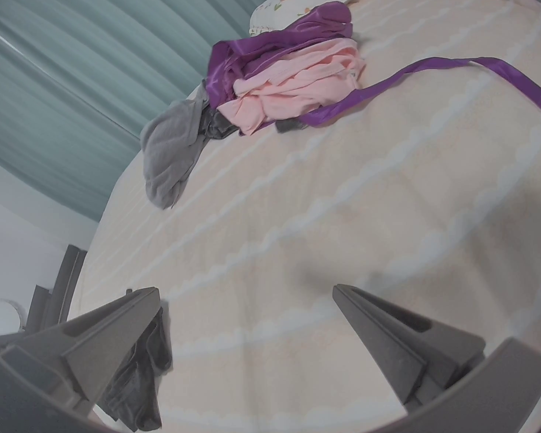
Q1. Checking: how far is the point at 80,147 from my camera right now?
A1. 1175 mm

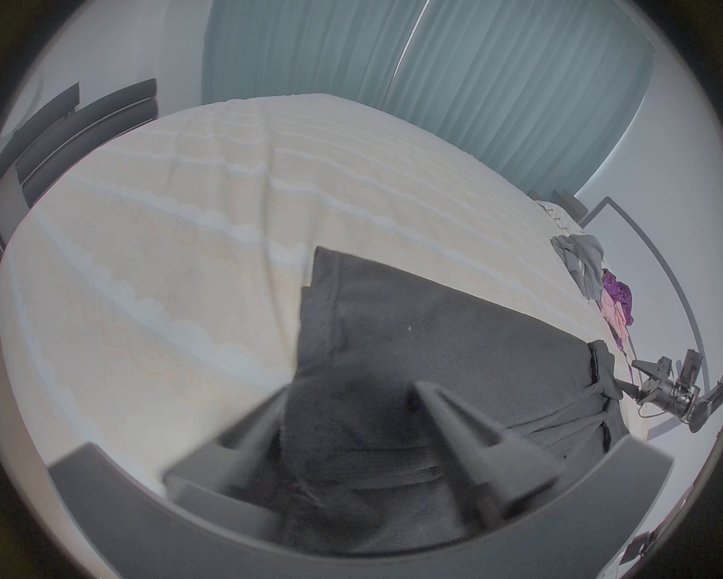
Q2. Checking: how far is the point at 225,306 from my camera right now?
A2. 90 mm

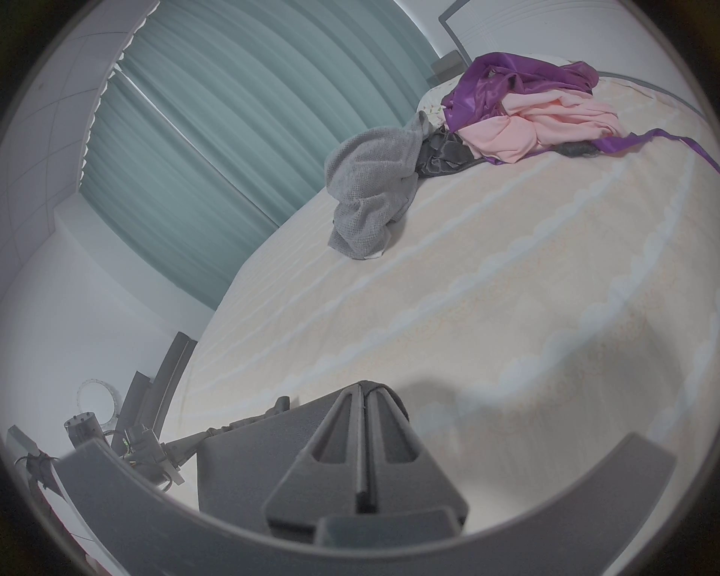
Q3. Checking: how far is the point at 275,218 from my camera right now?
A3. 1441 mm

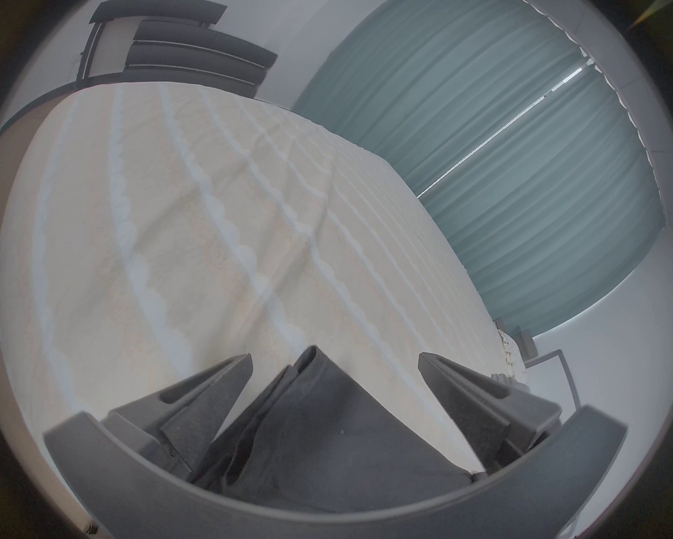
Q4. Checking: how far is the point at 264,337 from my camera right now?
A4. 119 mm

